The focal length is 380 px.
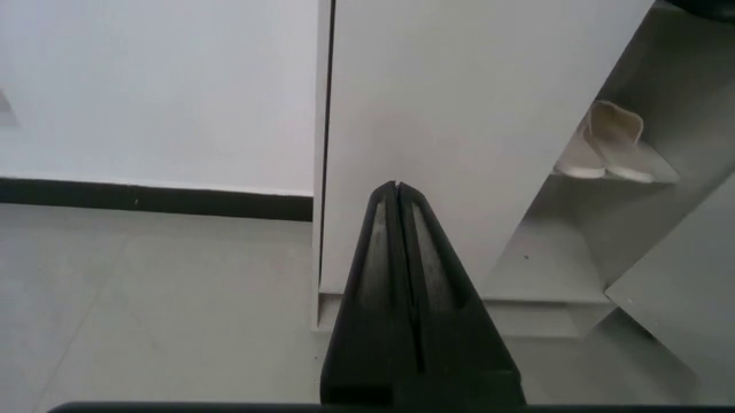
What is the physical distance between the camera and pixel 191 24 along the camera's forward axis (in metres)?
0.531

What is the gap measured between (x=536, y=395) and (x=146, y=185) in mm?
795

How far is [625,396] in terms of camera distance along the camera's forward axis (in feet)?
2.046

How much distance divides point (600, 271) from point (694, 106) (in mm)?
283

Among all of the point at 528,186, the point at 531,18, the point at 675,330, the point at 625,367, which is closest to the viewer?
the point at 531,18

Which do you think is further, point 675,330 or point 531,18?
point 675,330

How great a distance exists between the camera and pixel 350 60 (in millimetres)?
287

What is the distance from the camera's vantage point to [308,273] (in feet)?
2.350

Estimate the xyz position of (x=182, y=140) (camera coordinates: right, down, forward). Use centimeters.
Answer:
(-32.6, -12.2, 66.5)

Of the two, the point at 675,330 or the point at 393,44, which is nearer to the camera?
the point at 393,44

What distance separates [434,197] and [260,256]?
1.449 feet

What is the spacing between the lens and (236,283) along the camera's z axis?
2.243ft

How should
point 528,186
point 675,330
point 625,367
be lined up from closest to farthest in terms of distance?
point 528,186
point 675,330
point 625,367

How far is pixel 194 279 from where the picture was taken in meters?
0.680

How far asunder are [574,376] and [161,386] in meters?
0.668

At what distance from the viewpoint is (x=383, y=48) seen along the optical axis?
28.3 centimetres

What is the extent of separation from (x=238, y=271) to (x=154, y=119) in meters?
0.301

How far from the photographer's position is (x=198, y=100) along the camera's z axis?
24.05 inches

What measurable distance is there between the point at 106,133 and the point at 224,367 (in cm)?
44.9

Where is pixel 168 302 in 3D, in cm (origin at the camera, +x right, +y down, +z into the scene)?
(-34.1, 16.1, 64.6)

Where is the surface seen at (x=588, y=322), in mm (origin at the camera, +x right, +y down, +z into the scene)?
(393, 202, 659)

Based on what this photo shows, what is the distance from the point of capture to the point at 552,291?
0.600m

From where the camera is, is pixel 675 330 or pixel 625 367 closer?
pixel 675 330
